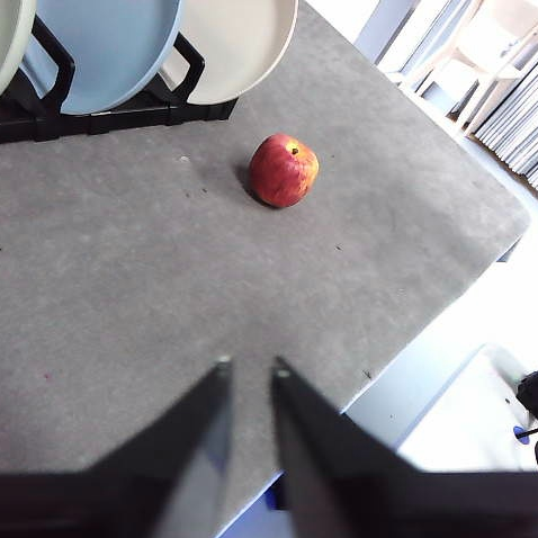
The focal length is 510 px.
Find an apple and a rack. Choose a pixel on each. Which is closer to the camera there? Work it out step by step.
Apple: pixel (283, 166), depth ≈ 53.0 cm
Rack: pixel (23, 115), depth ≈ 46.9 cm
Depths: 46.9 < 53.0
Answer: rack
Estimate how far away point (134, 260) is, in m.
0.436
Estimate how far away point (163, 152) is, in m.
0.544
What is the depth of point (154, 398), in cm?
36.7
